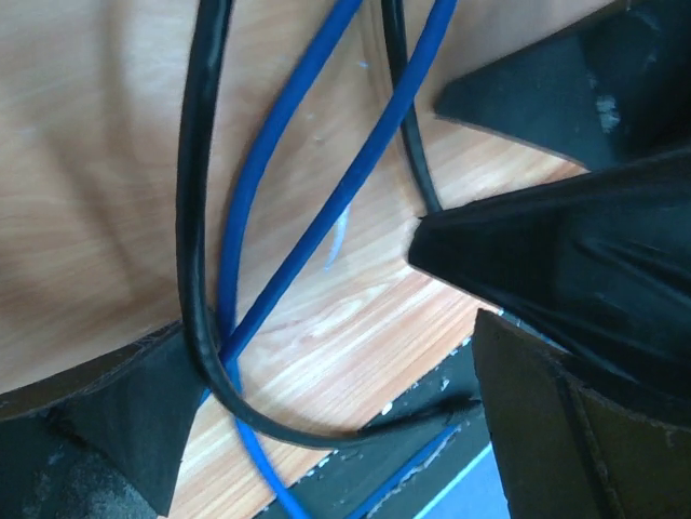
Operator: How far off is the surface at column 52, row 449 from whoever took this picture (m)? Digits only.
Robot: 0.068
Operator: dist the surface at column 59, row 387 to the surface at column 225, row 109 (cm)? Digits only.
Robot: 8.0
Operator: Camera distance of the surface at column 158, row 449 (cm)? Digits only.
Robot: 11.0
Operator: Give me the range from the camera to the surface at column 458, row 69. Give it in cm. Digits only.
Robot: 17.2
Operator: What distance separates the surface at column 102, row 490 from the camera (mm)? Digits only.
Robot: 83
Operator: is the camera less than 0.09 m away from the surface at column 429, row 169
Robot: No
